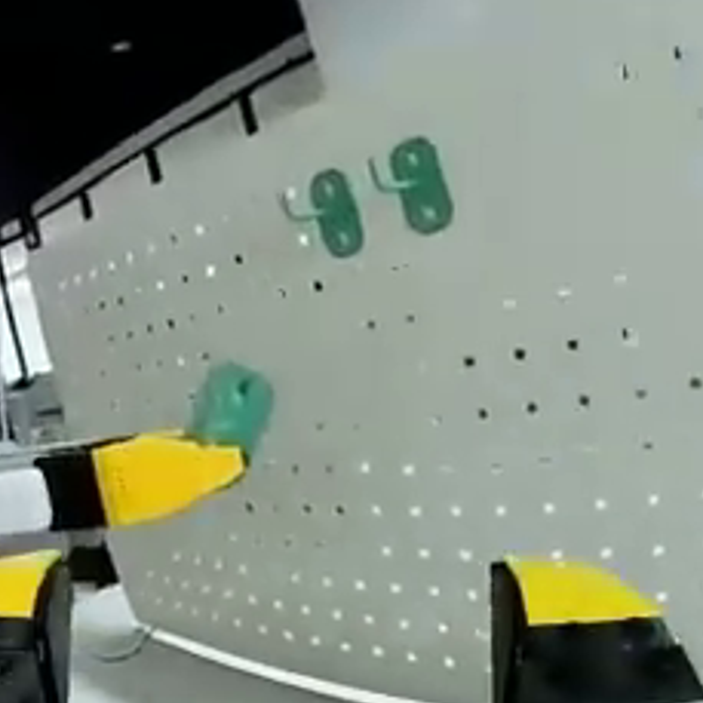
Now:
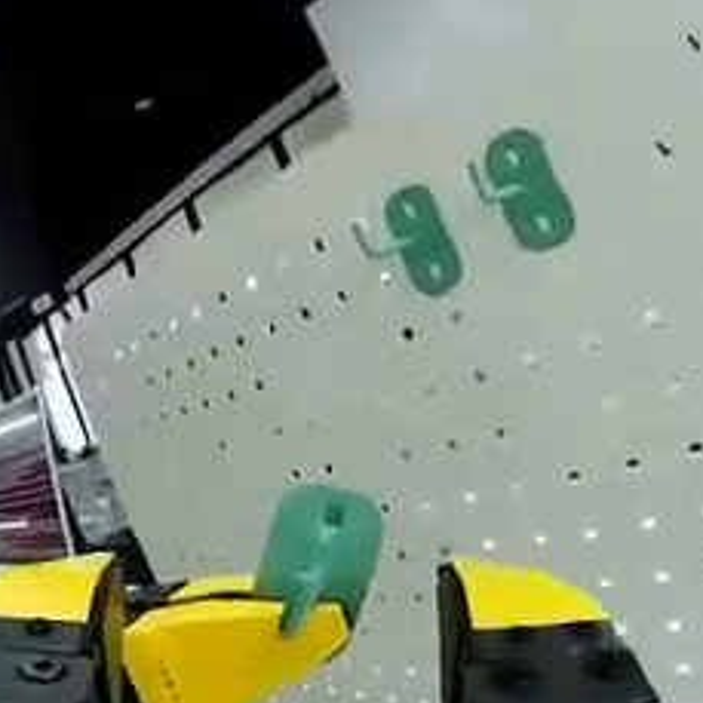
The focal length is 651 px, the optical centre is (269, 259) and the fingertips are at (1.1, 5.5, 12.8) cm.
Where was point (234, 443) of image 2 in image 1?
[170, 365]
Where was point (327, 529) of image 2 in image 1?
[237, 396]
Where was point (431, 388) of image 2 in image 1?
[332, 331]
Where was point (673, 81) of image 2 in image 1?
[587, 104]
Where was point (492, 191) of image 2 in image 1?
[391, 183]
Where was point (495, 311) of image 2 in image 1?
[387, 274]
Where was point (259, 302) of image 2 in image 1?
[202, 246]
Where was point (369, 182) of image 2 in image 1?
[304, 160]
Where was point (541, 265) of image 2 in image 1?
[426, 243]
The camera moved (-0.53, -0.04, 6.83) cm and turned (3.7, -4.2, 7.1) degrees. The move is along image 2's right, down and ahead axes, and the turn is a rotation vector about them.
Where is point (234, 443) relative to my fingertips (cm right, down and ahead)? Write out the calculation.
Same point in image 1: (170, 365)
Lens distortion: too large to triangulate
Depth ≈ 36.7 cm
Right of the camera ≈ -2.0 cm
Down from the camera ≈ 10.7 cm
Offset = (right, down, depth) - fingertips = (-2.0, 10.7, 36.7) - (1.1, 5.5, 12.8) = (-3.1, 5.2, 23.9) cm
If I closed now, would that point be between the fingertips? no
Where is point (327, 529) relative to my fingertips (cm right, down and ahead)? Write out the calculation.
Same point in image 1: (237, 396)
Lens distortion: too large to triangulate
Depth ≈ 12.8 cm
Right of the camera ≈ 1.2 cm
Down from the camera ≈ 5.7 cm
Offset = (right, down, depth) - fingertips = (1.2, 5.7, 12.8) - (1.1, 5.5, 12.8) = (0.1, 0.2, 0.0) cm
If I closed now, would that point be between the fingertips? yes
